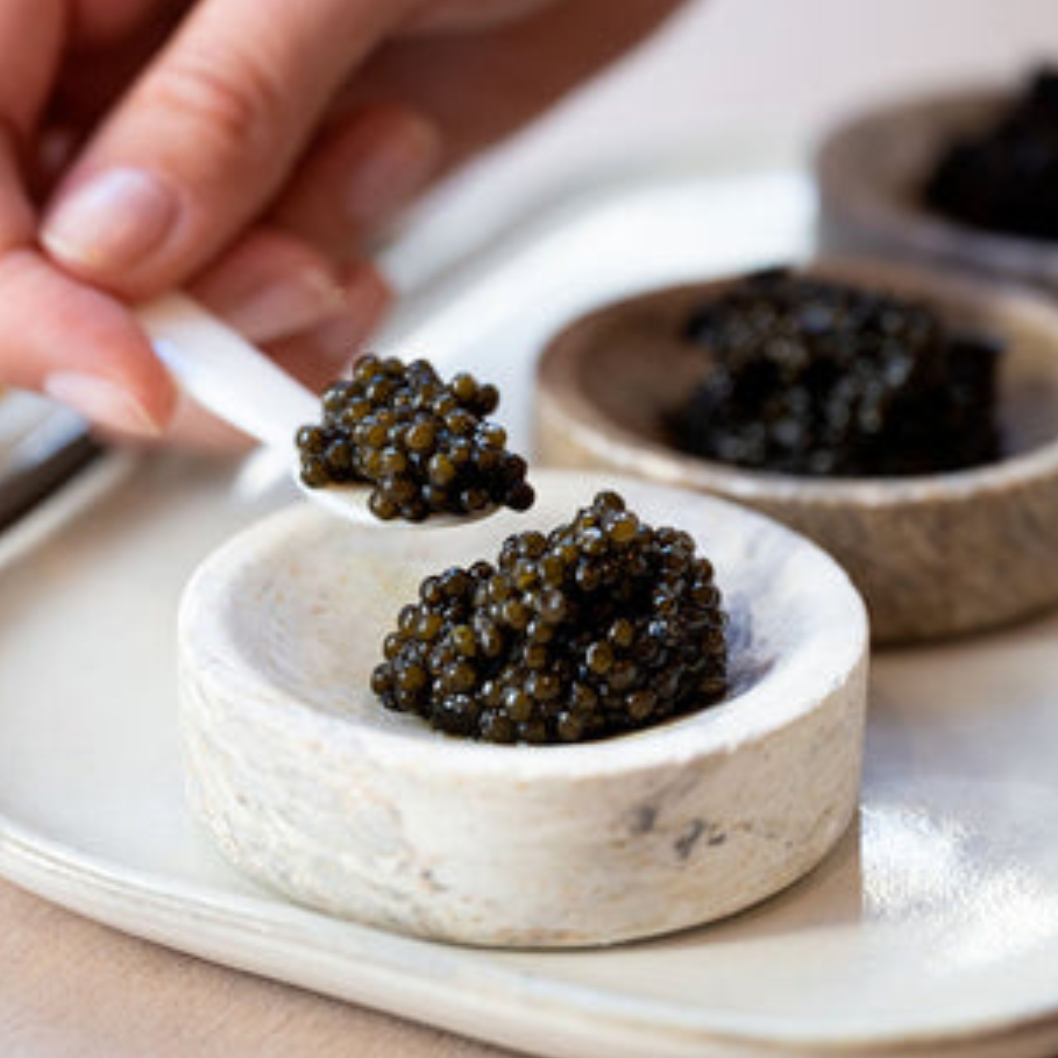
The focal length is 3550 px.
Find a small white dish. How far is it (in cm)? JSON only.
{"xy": [494, 801], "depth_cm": 39.7}
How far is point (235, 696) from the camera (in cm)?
40.8
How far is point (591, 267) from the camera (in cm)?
59.2
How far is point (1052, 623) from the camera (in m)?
0.483
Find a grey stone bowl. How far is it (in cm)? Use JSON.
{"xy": [892, 518], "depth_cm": 46.6}
